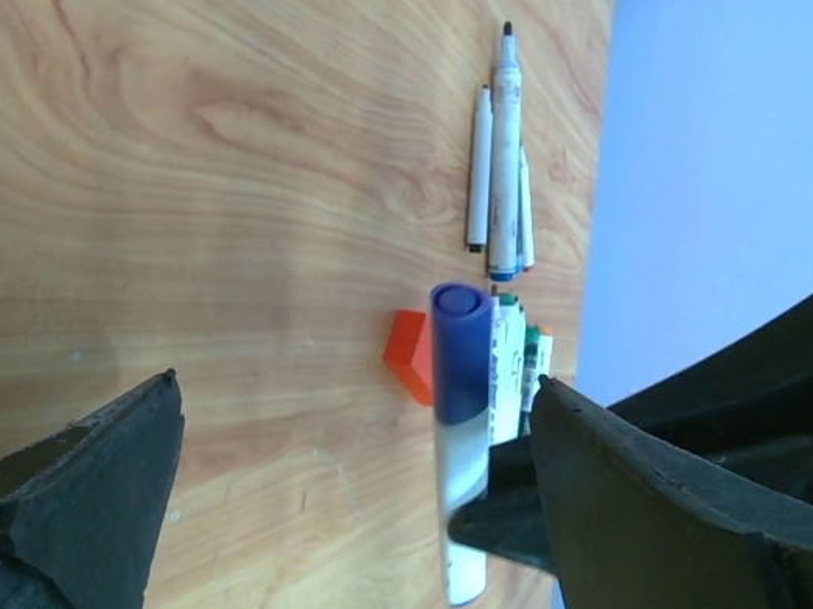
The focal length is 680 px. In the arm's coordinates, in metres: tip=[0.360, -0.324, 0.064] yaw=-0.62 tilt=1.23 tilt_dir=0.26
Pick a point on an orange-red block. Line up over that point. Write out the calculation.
Orange-red block: pixel (408, 354)
Spot straight below the gripper: (357, 392)
Gap right in the image ≈ 0.121 m
Gap up in the image ≈ -0.009 m (measured in the arm's xy plane; from this camera angle, the point appears above the landing spot)
Image right, in the arm's axes = (cos(yaw), sin(yaw)) = (cos(-0.62), sin(-0.62)) = (0.814, -0.581)
Image up, in the arm's axes = (-sin(yaw), cos(yaw)) = (0.581, 0.814)
Move = gap right × image right + gap up × image up = 0.121 × (0.814, -0.581) + (-0.009) × (0.581, 0.814) = (0.093, -0.078) m
New position = tip + move = (0.360, -0.324) + (0.093, -0.078) = (0.453, -0.402) m
Distance to move = √(0.093² + (-0.078)²) = 0.121 m
Lined up before moving (within 0.02 m)? 0.121 ≥ 0.02, so no
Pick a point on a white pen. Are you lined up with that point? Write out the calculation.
White pen: pixel (504, 179)
Spot straight below the gripper: (357, 392)
Gap right in the image ≈ 0.233 m
Gap up in the image ≈ 0.074 m
Image right, in the arm's axes = (cos(yaw), sin(yaw)) = (cos(-0.62), sin(-0.62)) = (0.814, -0.581)
Image up, in the arm's axes = (-sin(yaw), cos(yaw)) = (0.581, 0.814)
Move = gap right × image right + gap up × image up = 0.233 × (0.814, -0.581) + 0.074 × (0.581, 0.814) = (0.233, -0.075) m
New position = tip + move = (0.360, -0.324) + (0.233, -0.075) = (0.593, -0.399) m
Distance to move = √(0.233² + (-0.075)²) = 0.245 m
Lined up (within 0.02 m)? 0.245 ≥ 0.02, so no
